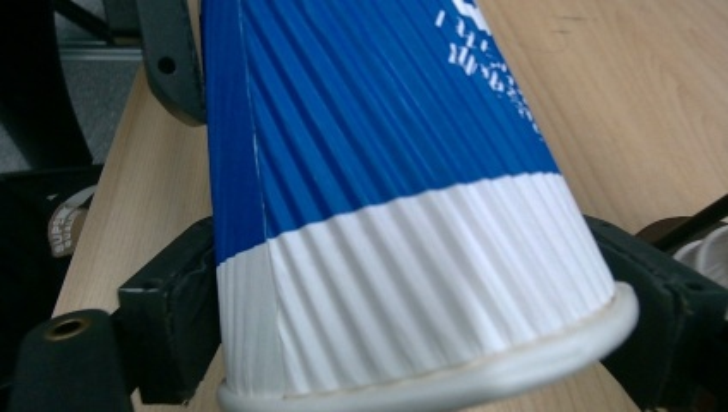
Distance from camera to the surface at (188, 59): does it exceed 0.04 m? yes
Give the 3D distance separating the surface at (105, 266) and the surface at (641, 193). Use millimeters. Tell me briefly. The 3D distance between the surface at (105, 266) and the surface at (641, 193) comes to 266 mm.
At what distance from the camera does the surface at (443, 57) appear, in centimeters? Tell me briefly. Relative to the camera, the surface at (443, 57) sits at a depth of 5.5 cm.
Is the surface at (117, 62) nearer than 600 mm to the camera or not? no
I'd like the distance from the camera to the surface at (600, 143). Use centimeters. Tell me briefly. The estimated depth of the surface at (600, 143) from the camera is 22.3 cm.
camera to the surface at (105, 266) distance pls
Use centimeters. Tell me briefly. The camera sees the surface at (105, 266) at a depth of 15.4 cm.
